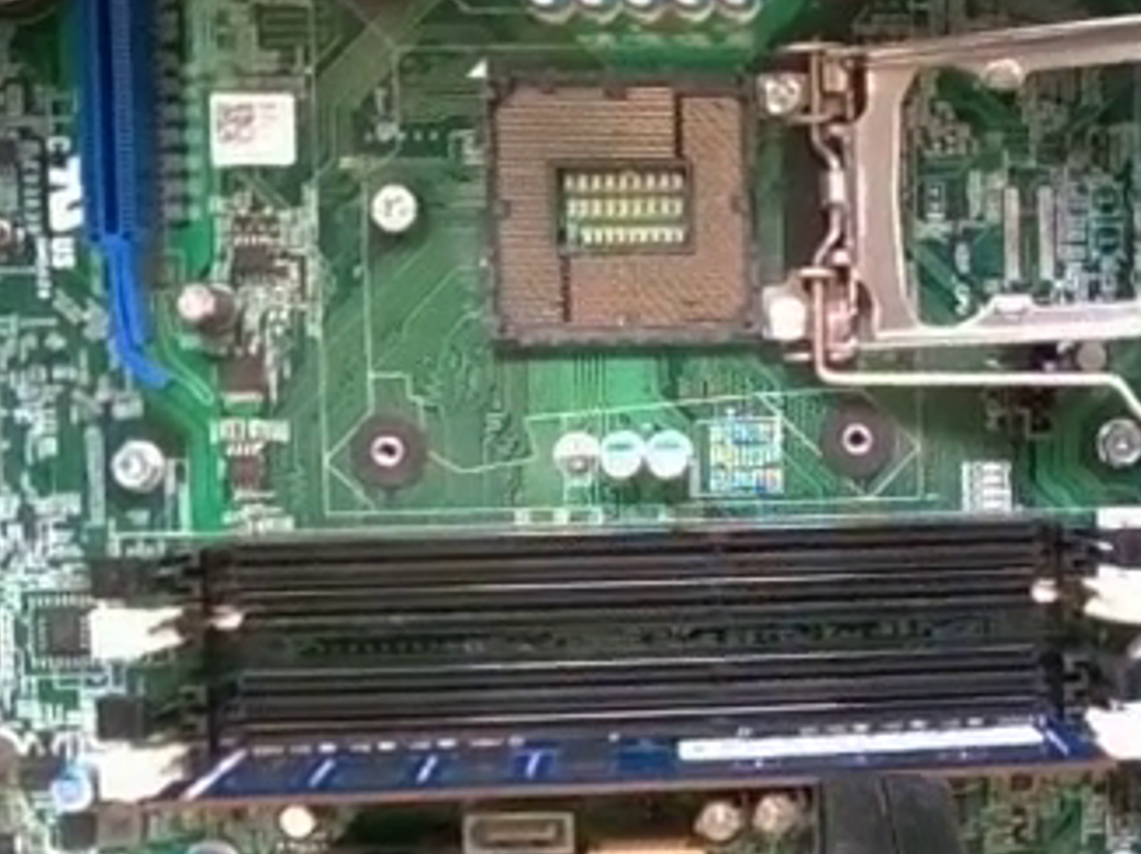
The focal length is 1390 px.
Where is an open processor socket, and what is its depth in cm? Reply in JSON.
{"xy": [614, 211], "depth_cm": 21.9}
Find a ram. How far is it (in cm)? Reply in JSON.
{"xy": [642, 750], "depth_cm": 21.0}
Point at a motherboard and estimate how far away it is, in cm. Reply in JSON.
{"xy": [358, 365], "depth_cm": 21.9}
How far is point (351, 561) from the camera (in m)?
0.215
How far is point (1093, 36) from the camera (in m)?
0.206
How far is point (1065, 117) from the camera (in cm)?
22.4
